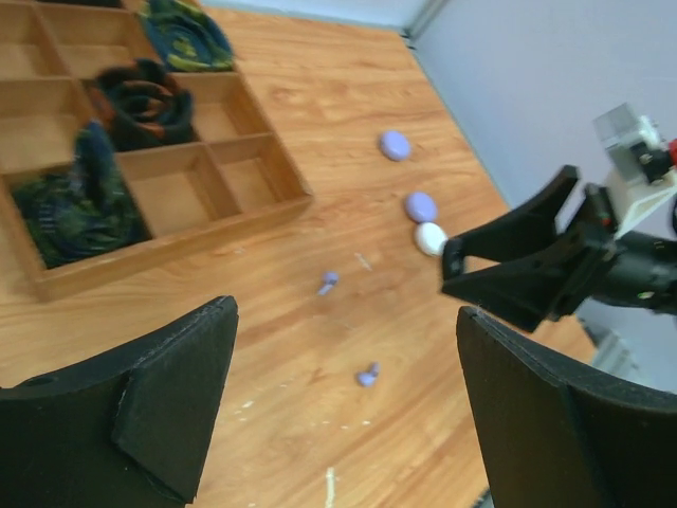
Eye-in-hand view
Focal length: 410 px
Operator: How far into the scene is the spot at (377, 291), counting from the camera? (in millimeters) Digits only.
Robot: 501
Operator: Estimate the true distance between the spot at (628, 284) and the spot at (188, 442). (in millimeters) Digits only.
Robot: 315
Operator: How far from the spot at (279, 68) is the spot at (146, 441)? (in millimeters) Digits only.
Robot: 588
